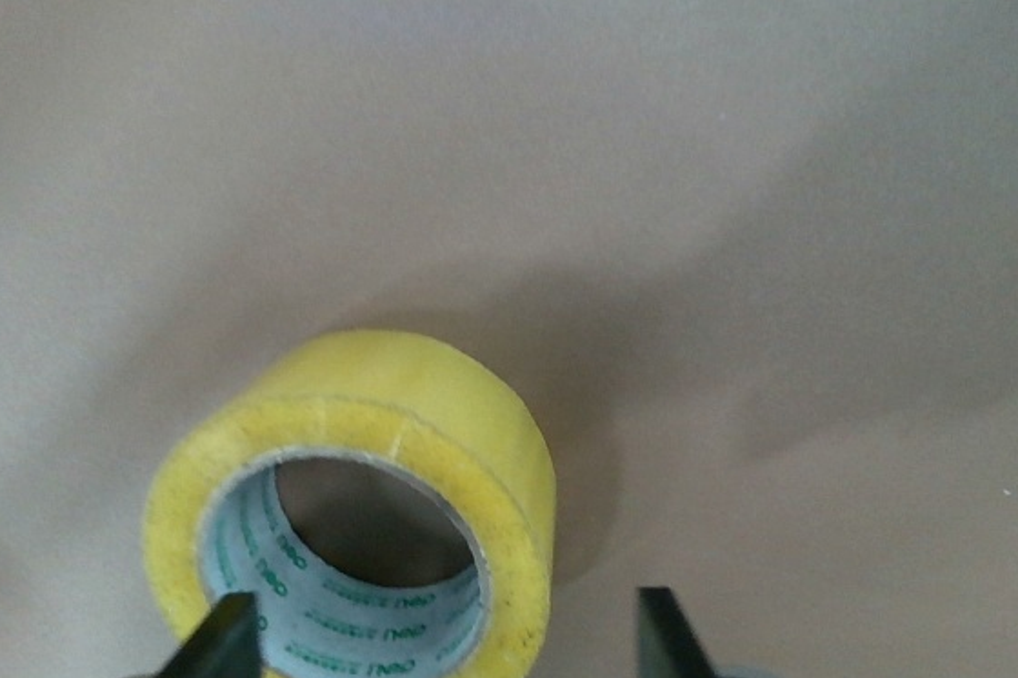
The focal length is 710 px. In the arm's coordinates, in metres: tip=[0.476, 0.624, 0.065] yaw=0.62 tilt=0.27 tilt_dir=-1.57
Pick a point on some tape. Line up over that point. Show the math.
Tape: pixel (375, 660)
Going straight down, the gripper lands at: (491, 483)
Error right in the picture ≈ -0.025 m
Error up in the picture ≈ -0.030 m
Picture right, in the arm's axes = (cos(yaw), sin(yaw)) = (cos(0.62), sin(0.62)) = (0.814, 0.581)
Picture up, in the arm's axes = (-sin(yaw), cos(yaw)) = (-0.581, 0.814)
Move = error right × picture right + error up × picture up = -0.025 × (0.814, 0.581) + (-0.030) × (-0.581, 0.814) = (-0.003, -0.039) m
New position = tip + move = (0.476, 0.624) + (-0.003, -0.039) = (0.473, 0.585) m
Length of the move = √((-0.003)² + (-0.039)²) = 0.039 m
Lined up before the move (within 0.02 m)? 0.039 ≥ 0.02, so no
